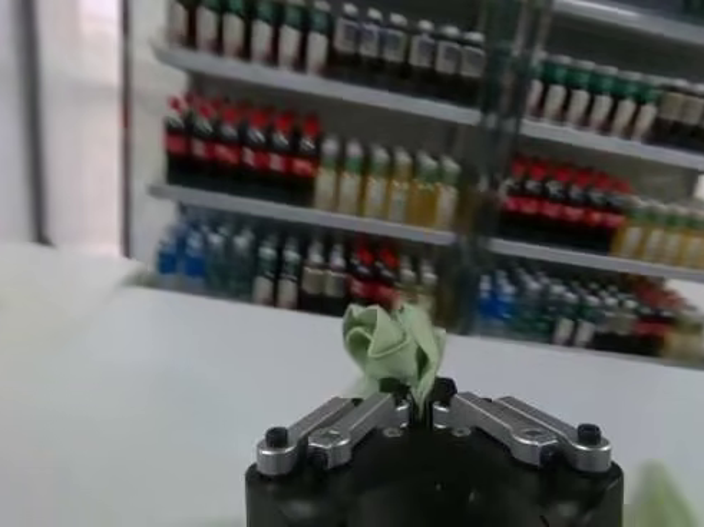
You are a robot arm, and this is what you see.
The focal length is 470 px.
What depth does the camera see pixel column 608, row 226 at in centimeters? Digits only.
145
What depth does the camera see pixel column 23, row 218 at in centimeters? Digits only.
208
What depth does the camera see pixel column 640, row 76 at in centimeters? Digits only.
134
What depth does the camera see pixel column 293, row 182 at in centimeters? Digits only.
142
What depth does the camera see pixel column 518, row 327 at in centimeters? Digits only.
154
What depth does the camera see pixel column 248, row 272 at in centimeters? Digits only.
149
